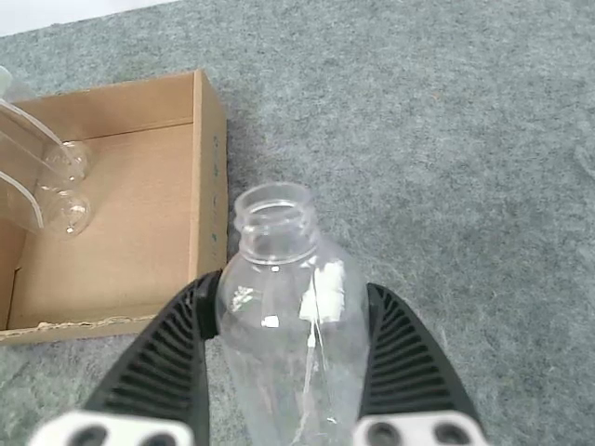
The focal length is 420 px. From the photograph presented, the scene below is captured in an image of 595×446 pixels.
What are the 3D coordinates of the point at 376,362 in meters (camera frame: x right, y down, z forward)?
(0.016, 0.032, 0.097)

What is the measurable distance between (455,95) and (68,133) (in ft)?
0.993

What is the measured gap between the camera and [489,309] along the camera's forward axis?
0.812ft

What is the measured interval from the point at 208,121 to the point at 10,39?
0.963ft

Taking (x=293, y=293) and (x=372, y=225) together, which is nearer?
(x=293, y=293)

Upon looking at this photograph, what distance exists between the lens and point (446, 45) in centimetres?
33.7

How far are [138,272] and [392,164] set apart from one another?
0.192 meters

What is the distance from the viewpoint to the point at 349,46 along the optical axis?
1.151 ft

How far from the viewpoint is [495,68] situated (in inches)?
12.63

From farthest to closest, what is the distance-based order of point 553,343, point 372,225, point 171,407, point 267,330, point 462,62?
point 462,62, point 372,225, point 553,343, point 267,330, point 171,407

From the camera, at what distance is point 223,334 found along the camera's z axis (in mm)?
120

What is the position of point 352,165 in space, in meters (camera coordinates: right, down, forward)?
(0.033, -0.042, 0.302)

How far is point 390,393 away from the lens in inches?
3.48

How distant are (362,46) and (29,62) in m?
0.318

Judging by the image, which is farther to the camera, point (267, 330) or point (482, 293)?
point (482, 293)

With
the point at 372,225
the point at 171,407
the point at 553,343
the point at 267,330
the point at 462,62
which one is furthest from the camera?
the point at 462,62

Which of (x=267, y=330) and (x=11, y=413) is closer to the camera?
(x=267, y=330)

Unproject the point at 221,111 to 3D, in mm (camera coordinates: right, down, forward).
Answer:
(-65, -87, 320)

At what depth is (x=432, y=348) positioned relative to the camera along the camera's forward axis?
9.9cm

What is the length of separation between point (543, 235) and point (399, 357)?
0.207m

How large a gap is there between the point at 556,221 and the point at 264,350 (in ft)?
0.744

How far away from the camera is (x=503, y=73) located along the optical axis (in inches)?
12.50

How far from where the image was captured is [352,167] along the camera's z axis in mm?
302
